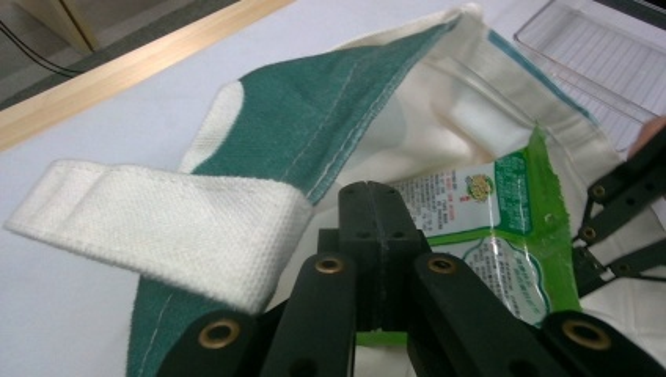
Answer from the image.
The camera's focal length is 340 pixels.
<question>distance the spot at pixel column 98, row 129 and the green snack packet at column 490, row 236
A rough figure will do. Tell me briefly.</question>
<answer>About 308 millimeters, straight-line.</answer>
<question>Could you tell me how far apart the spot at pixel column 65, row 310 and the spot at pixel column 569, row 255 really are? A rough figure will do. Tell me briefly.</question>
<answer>approx 284 millimeters</answer>
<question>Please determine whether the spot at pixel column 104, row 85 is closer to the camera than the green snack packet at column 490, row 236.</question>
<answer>no</answer>
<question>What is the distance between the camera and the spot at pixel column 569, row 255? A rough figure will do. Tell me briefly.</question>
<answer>Around 156 millimeters.</answer>
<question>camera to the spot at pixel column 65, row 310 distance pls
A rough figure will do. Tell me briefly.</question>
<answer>I'd estimate 209 millimeters.</answer>
